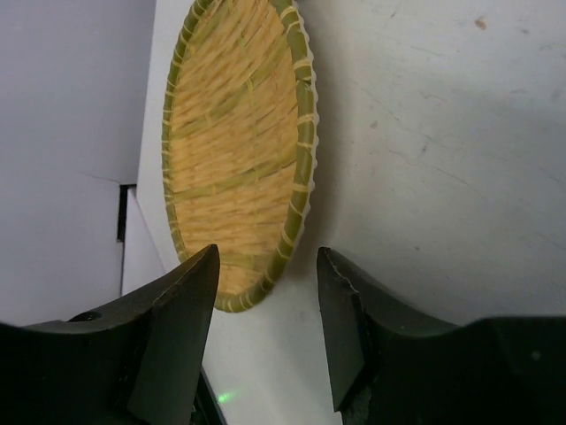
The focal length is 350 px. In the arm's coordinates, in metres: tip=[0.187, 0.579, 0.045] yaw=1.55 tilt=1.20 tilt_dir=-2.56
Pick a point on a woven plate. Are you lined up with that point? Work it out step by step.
Woven plate: pixel (240, 117)
Spot straight below the gripper: (303, 253)
Error right in the image ≈ -0.044 m
Error up in the image ≈ 0.071 m
Image right, in the arm's axes = (cos(yaw), sin(yaw)) = (cos(1.55), sin(1.55)) = (0.021, 1.000)
Image up, in the arm's axes = (-sin(yaw), cos(yaw)) = (-1.000, 0.021)
Move = error right * image right + error up * image up = -0.044 * (0.021, 1.000) + 0.071 * (-1.000, 0.021) = (-0.072, -0.043) m
New position = tip + move = (0.187, 0.579) + (-0.072, -0.043) = (0.115, 0.536) m
Length of the move = sqrt((-0.072)^2 + (-0.043)^2) = 0.084 m
Lined up (within 0.02 m)? 0.084 >= 0.02, so no
